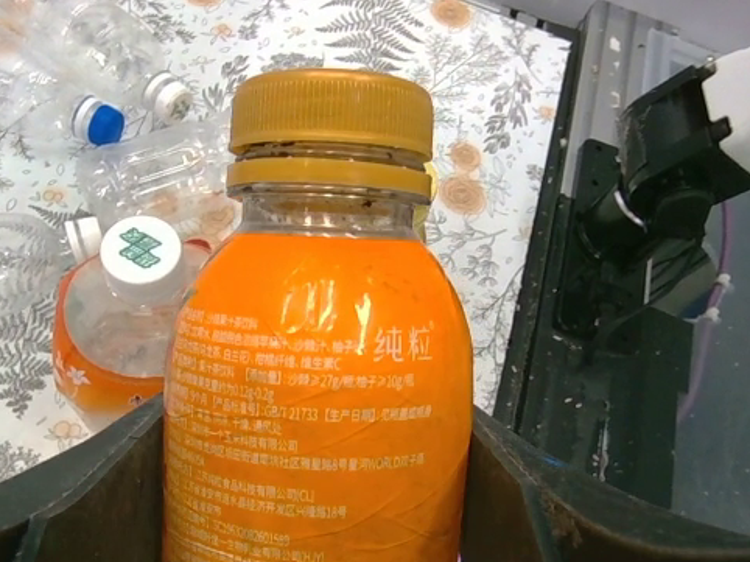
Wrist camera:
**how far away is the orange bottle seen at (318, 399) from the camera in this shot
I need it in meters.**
0.095 meters.

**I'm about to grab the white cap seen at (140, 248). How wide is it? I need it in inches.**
1.1 inches.

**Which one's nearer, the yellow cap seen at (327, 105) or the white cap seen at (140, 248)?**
The yellow cap.

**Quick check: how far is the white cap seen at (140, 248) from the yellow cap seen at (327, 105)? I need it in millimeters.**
137 millimeters.

